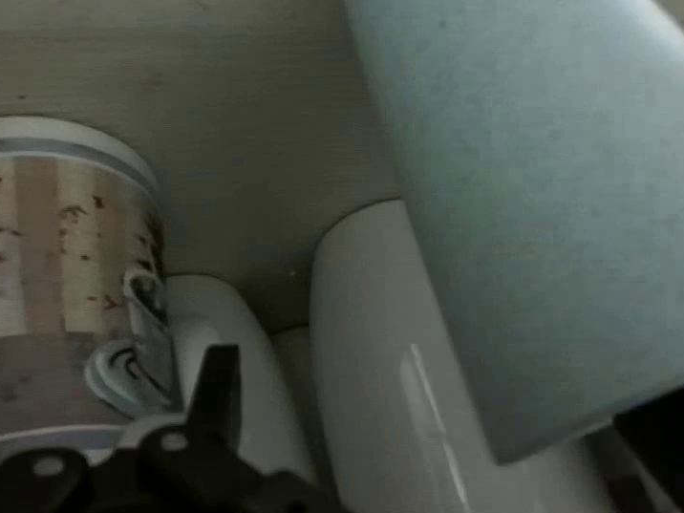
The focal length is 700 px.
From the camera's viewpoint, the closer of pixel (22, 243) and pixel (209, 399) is pixel (209, 399).
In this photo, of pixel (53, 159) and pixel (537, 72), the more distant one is pixel (53, 159).
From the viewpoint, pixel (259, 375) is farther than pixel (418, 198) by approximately 4.7 in.
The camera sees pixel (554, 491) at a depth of 8.8 in.
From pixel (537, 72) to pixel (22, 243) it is 5.5 in.
